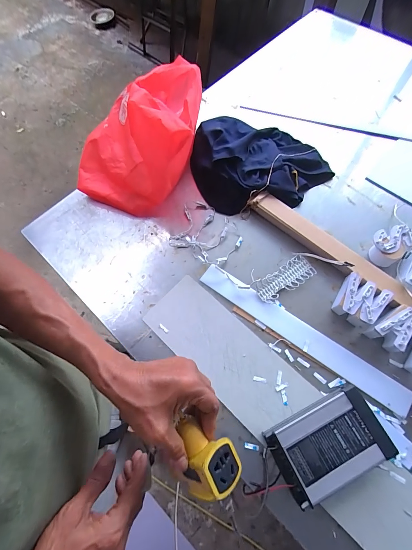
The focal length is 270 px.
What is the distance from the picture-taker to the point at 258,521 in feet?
3.408

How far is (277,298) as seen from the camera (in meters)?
0.560

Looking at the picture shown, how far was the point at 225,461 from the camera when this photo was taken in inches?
11.35

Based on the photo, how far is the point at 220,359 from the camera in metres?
0.527

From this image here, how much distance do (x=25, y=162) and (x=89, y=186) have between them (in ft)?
4.256

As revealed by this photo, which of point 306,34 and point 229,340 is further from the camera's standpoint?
point 306,34

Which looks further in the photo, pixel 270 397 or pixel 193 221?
pixel 193 221

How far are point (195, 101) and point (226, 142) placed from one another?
149mm

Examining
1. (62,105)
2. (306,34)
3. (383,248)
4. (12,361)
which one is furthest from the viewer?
(62,105)

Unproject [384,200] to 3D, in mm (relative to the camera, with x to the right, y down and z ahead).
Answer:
(429, -179, 640)

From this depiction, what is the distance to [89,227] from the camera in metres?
0.654

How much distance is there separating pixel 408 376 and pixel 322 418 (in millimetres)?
206

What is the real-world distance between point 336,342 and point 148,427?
41.7cm

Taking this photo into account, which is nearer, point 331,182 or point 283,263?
point 283,263

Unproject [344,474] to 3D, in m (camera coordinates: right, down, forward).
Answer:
(0.215, 0.309, 0.414)

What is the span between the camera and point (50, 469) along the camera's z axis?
27.8 centimetres

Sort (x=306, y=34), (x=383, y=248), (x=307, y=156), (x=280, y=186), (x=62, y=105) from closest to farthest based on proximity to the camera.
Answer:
(x=383, y=248), (x=280, y=186), (x=307, y=156), (x=306, y=34), (x=62, y=105)

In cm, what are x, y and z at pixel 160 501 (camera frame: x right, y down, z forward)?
(-18.0, 90.1, 106.1)

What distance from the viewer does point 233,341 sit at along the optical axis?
0.539 meters

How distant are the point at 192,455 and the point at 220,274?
354 mm

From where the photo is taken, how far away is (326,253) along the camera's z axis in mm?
567

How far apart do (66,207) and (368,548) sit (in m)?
0.892

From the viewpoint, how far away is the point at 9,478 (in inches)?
9.62
